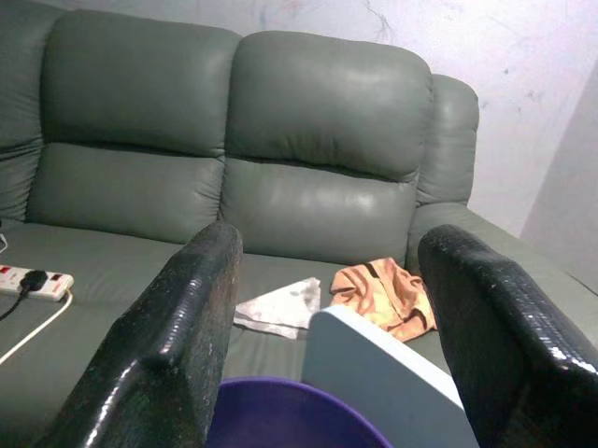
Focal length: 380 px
The range from the camera to the white paper near column 280, row 306 is 80 centimeters.
The spot at pixel column 339, row 16 lies at roughly 114 centimeters from the camera.
From the viewpoint of this photo, the orange wrapper near column 384, row 294 is 84 centimeters away.
Given the spot at pixel column 474, row 104 and the spot at pixel column 273, row 413, the farther one from the lens is the spot at pixel column 474, row 104.
